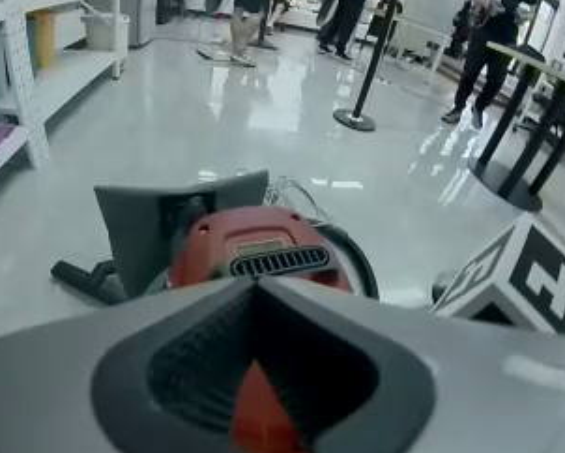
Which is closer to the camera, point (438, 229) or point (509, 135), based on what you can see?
point (438, 229)

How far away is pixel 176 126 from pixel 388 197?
997mm

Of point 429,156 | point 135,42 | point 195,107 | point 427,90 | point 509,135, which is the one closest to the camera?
point 195,107

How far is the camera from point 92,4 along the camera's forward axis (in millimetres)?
1481

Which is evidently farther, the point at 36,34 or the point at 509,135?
the point at 509,135

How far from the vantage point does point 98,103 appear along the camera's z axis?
1.17 metres

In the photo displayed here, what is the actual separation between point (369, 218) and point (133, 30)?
7.532ft

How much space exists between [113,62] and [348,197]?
1.50 meters

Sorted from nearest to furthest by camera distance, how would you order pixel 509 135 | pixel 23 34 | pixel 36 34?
pixel 23 34 → pixel 36 34 → pixel 509 135

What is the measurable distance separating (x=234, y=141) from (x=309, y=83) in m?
1.24

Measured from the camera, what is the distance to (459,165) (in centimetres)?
155.5

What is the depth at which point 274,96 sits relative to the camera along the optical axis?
1.70m

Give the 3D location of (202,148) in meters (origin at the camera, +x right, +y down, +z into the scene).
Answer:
(-0.333, -0.316, 1.115)

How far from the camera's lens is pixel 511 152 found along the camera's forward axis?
6.479 ft

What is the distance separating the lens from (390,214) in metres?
1.09

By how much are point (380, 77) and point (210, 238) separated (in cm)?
317.4

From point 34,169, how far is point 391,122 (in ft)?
6.61

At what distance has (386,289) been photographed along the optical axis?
837 millimetres

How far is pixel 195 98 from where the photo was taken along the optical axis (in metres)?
1.44

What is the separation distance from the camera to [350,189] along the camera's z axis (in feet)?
3.74

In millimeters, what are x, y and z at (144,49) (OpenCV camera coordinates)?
(-1190, -1475, 1924)

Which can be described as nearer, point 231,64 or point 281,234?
point 281,234

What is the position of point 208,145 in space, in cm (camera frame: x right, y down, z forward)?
(-31.7, -34.1, 114.2)
